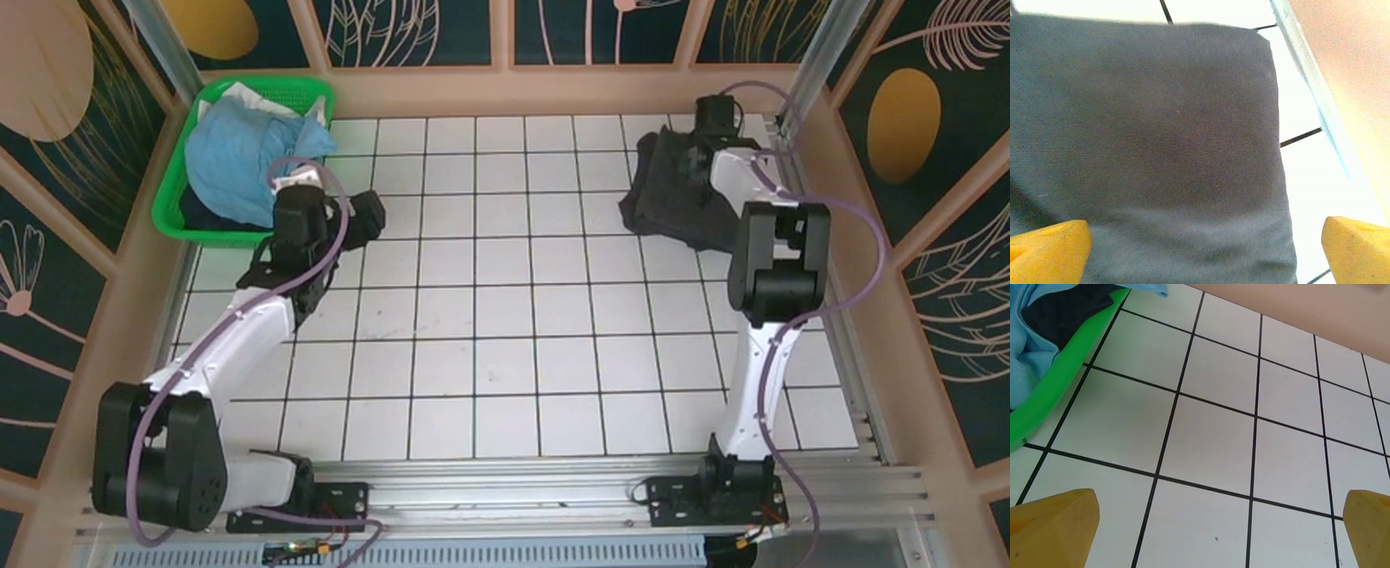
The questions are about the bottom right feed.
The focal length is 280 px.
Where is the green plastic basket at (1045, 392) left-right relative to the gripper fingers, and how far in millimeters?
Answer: 109 mm left
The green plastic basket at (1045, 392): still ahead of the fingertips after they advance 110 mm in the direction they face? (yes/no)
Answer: No
